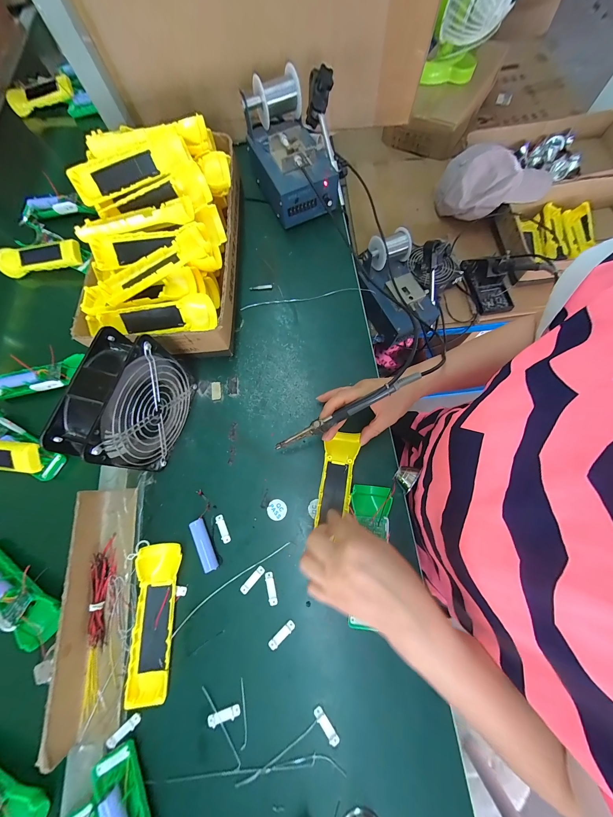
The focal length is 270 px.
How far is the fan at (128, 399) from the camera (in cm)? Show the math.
Endpoints: (147, 336), (87, 462)
Actual size ≈ 18.3 cm
Apparent size = √((147 - 87)² + (462 - 336)²) = 140 px
Depth = focal length × actual size / apparent size = 270 × 18.3 / 140 = 35.3 cm
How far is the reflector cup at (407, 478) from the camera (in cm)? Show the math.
Endpoints: (419, 469), (402, 490)
Actual size ≈ 3.6 cm
Apparent size = √((419 - 402)² + (490 - 469)²) = 27 px
Depth = focal length × actual size / apparent size = 270 × 3.6 / 27 = 36.0 cm
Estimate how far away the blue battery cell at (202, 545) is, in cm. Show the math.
Endpoints: (194, 520), (212, 571)
Actual size ≈ 7.1 cm
Apparent size = √((212 - 194)² + (571 - 520)²) = 54 px
Depth = focal length × actual size / apparent size = 270 × 7.1 / 54 = 35.5 cm
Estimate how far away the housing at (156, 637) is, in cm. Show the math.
Endpoints: (158, 544), (146, 708)
Actual size ≈ 20.3 cm
Apparent size = √((158 - 146)² + (708 - 544)²) = 164 px
Depth = focal length × actual size / apparent size = 270 × 20.3 / 164 = 33.4 cm
